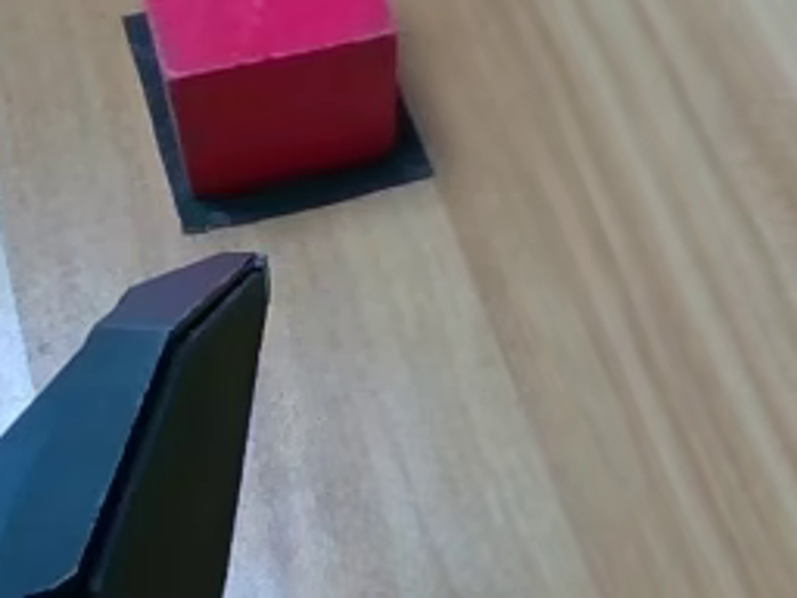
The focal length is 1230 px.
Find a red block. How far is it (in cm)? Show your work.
Location: (272, 26)
Opposite edges: (157, 53), (388, 0)
Span in the image = √((388 - 157)² + (53 - 0)²) = 237 px
Real span ≈ 4.0 cm
Distance = focal length × real span / span in the image = 1230 × 4.0 / 237 = 20.8 cm
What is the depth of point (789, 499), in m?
0.22
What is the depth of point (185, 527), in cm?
9.7
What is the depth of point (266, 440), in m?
0.21
